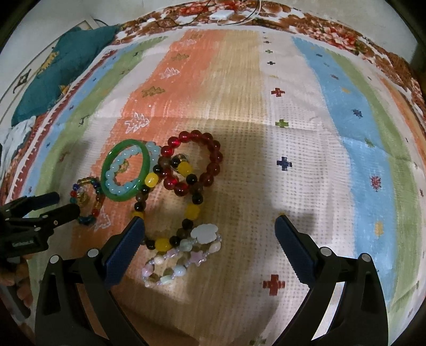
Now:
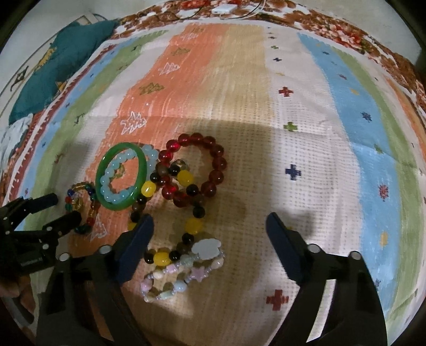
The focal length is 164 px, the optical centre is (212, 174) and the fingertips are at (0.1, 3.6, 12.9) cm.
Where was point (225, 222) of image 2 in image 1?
[222, 209]
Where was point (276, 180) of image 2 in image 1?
[269, 170]
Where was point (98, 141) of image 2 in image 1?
[103, 140]
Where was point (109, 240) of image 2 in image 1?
[113, 230]
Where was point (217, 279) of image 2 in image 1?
[214, 263]
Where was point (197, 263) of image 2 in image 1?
[196, 247]
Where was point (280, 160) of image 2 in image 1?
[272, 153]
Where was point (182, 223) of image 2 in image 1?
[182, 210]
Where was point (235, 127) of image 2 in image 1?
[230, 125]
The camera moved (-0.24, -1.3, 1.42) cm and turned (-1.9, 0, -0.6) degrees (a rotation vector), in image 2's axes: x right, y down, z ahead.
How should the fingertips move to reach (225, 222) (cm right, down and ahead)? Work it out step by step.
Match in image 1: (222, 209)
Lens distortion: small
With the camera's turn undone = (222, 209) rotated by (1.9, 0, 0.6) degrees = (222, 203)
Shift in y = 203 − 222 = -19 px
Pixels from centre = 203 − 174 = 29 px
Depth = (focal length × move down − pixels from centre × move ahead) / shift = (164 × (-1.3) − 29 × 1.42) / (-19) = (-213.2 − 41.18) / (-19) = -254.38 / (-19) = 13.4 cm
Right of the camera ≈ 1.1 cm
Down from the camera ≈ 4.1 cm
Offset = (right, down, depth) − fingertips = (1.1, 4.1, 13.4) − (0.1, 3.6, 12.9) = (1.0, 0.5, 0.5) cm
If I closed now, would that point be between the fingertips? yes
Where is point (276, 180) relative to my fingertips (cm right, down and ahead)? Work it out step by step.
Match in image 1: (269, 170)
Lens distortion: small
With the camera's turn undone = (269, 170) rotated by (1.9, 0, 0.6) degrees = (269, 165)
Shift in y = 165 − 180 = -15 px
Pixels from centre = 165 − 174 = -9 px
Depth = (focal length × move down − pixels from centre × move ahead) / shift = (164 × (-1.3) − (-9) × 1.42) / (-15) = (-213.2 − (-12.78)) / (-15) = -200.42 / (-15) = 13.4 cm
Right of the camera ≈ 5.5 cm
Down from the camera ≈ 0.5 cm
Offset = (right, down, depth) − fingertips = (5.5, 0.5, 13.4) − (0.1, 3.6, 12.9) = (5.4, -3.1, 0.5) cm
If I closed now, would that point be between the fingertips? no
